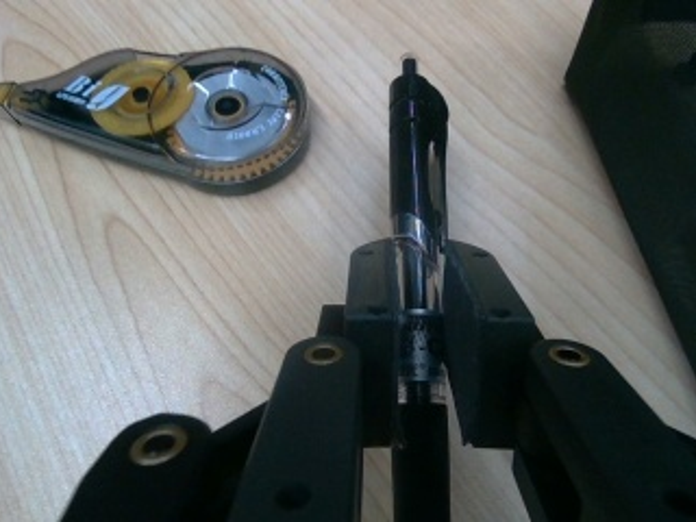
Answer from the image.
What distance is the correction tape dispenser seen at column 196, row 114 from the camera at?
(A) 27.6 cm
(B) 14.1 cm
B

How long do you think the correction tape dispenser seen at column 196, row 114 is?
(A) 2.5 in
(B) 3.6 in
B

